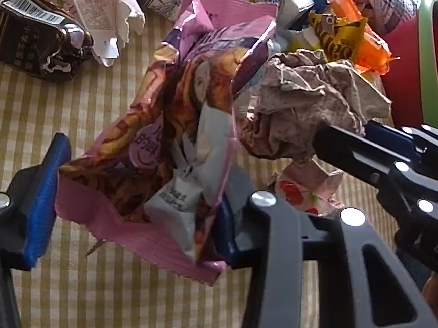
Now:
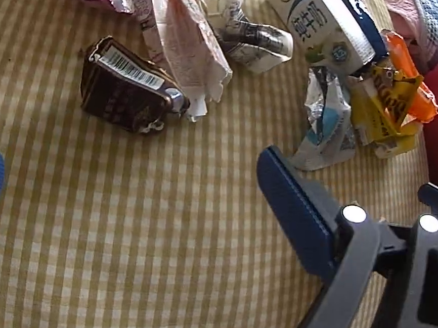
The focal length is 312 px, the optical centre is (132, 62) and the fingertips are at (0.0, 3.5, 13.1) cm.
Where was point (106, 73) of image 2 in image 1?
[11, 16]
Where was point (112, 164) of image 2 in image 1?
[25, 112]
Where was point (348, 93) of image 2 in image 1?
[285, 41]
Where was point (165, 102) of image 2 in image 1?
[60, 35]
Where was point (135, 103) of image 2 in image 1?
[41, 46]
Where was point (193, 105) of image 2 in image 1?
[102, 46]
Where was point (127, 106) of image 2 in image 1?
[36, 52]
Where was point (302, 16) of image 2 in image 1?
out of view
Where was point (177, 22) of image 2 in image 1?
out of view
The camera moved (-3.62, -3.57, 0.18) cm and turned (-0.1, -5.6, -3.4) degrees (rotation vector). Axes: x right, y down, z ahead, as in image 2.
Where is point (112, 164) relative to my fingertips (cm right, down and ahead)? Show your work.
Same point in image 1: (25, 112)
Lens distortion: small
Corrected for the turn = (25, 112) rotated by (0.1, 5.6, 3.4) degrees = (55, 105)
Shift in y = 105 - 164 = -59 px
Pixels from centre = 105 - 62 = 43 px
Depth = (focal length * move down - pixels from centre * move ahead) / shift = (312 * (-3.57) - 43 * 0.18) / (-59) = (-1113.84 - 7.74) / (-59) = -1121.58 / (-59) = 19.0 cm
Right of the camera ~ -1.3 cm
Down from the camera ~ 6.4 cm
Offset = (right, down, depth) - fingertips = (-1.3, 6.4, 19.0) - (0.0, 3.5, 13.1) = (-1.3, 2.9, 5.9) cm
Between the fingers? no
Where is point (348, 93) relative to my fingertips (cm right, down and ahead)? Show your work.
Same point in image 1: (285, 41)
Lens distortion: too large to triangulate
Depth ~ 23.1 cm
Right of the camera ~ 19.5 cm
Down from the camera ~ 2.8 cm
Offset = (right, down, depth) - fingertips = (19.5, 2.8, 23.1) - (0.0, 3.5, 13.1) = (19.5, -0.7, 10.0) cm
Between the fingers? no
